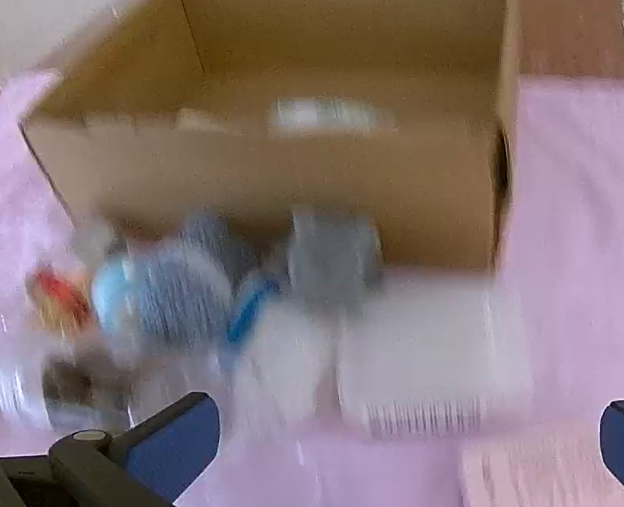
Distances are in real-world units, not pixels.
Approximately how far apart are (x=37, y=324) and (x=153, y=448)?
253 mm

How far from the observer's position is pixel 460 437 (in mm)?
253

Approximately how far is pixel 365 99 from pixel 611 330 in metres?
0.267

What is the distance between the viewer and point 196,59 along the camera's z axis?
514 millimetres

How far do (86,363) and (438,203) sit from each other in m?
0.179

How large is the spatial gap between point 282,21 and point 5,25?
1612mm

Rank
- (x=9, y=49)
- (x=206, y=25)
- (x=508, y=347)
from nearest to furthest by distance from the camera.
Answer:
(x=508, y=347), (x=206, y=25), (x=9, y=49)

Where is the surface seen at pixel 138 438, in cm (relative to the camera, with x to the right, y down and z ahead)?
(-3.2, 3.3, 10.1)

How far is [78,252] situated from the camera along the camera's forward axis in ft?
1.130

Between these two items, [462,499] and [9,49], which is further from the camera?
[9,49]

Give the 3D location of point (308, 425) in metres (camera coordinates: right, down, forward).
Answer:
(-0.003, 0.081, 0.273)

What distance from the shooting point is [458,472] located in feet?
0.793

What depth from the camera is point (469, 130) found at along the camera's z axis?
24.1cm

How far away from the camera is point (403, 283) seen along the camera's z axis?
12.61 inches

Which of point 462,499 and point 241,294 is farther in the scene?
point 241,294

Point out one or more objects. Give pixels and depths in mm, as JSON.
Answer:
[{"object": "pink packet", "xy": [538, 484], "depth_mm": 204}]

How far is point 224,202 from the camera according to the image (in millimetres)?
323

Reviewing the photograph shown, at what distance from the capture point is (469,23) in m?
0.413
